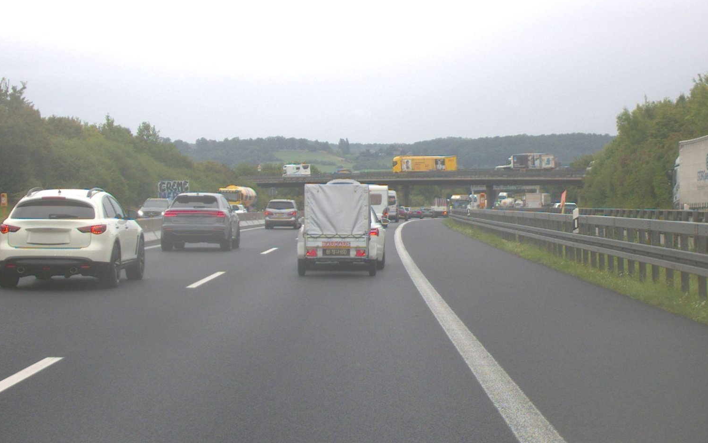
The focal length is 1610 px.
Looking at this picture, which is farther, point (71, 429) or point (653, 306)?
point (653, 306)

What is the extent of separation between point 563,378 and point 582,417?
8.96 feet

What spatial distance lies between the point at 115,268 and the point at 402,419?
1502cm

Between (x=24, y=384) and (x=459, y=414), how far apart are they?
3734 millimetres

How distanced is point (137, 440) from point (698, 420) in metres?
3.80

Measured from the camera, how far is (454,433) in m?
10.5

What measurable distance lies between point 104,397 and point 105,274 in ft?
43.9

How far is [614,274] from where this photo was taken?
104ft

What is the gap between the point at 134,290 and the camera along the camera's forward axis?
25851 millimetres

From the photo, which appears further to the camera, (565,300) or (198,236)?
(198,236)

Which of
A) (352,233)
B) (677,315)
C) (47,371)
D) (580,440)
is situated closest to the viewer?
(580,440)

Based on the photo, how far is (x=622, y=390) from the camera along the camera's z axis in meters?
13.0

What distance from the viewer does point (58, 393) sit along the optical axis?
41.1 feet

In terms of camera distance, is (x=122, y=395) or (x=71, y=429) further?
(x=122, y=395)

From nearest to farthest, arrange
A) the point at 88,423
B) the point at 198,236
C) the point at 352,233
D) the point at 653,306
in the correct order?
the point at 88,423 < the point at 653,306 < the point at 352,233 < the point at 198,236

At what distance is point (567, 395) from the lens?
12808 mm

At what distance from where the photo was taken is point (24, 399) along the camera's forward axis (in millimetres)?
12117

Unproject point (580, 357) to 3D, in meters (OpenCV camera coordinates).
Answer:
(2.17, 1.29, 15.46)

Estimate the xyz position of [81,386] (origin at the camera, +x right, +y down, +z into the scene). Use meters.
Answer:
(-2.15, 1.29, 12.72)

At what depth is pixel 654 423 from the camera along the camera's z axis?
1100 centimetres

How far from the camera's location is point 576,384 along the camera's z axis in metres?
13.4

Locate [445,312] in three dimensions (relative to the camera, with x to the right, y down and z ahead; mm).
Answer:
(1221, 1204, 21477)

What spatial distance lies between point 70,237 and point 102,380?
11970 mm
